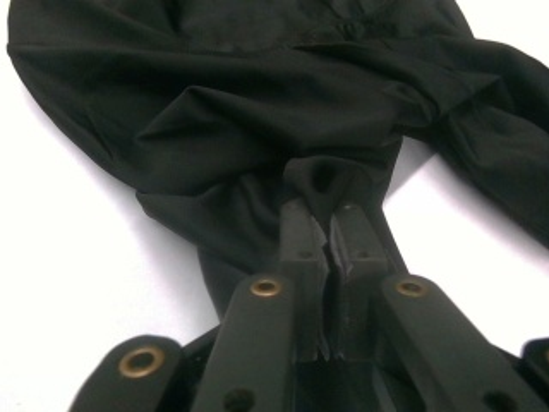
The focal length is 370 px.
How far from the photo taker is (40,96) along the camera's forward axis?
0.190m

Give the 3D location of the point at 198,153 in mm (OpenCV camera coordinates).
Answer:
(-35, -24, 173)

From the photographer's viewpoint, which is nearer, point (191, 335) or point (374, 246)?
point (374, 246)

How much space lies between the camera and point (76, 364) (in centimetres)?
13.7

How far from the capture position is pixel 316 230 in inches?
3.77

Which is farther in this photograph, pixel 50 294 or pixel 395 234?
pixel 395 234

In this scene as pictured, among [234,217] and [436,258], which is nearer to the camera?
[234,217]

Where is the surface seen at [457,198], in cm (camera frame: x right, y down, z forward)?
(10.4, -0.4, 21.0)

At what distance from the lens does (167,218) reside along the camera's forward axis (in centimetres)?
15.5

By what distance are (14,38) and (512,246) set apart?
295mm

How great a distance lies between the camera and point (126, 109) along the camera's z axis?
0.623 feet

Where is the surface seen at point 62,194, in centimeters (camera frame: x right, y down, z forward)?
(-9.8, -0.5, 17.3)

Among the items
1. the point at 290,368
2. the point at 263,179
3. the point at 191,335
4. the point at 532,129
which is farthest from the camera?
the point at 532,129

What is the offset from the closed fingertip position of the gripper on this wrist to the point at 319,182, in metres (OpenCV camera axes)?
(0.004, -0.016, 0.016)

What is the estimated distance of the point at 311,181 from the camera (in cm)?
12.8

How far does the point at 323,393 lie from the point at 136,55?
0.586 ft

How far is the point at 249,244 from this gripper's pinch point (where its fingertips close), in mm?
42

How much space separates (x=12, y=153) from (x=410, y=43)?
0.781 ft

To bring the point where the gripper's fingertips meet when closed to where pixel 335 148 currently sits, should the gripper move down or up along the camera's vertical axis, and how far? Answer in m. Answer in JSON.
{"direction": "up", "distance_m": 0.034}

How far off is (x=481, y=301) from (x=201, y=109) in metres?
0.161

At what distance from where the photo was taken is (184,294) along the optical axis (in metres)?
0.157

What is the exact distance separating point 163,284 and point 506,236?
0.180 meters

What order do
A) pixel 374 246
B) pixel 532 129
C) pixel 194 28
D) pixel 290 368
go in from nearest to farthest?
pixel 290 368, pixel 374 246, pixel 532 129, pixel 194 28

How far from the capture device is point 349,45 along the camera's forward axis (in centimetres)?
21.8

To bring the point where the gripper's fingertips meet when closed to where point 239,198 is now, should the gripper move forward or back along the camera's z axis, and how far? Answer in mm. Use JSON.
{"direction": "forward", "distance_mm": 55}

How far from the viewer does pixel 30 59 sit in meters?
0.193

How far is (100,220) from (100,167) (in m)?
0.031
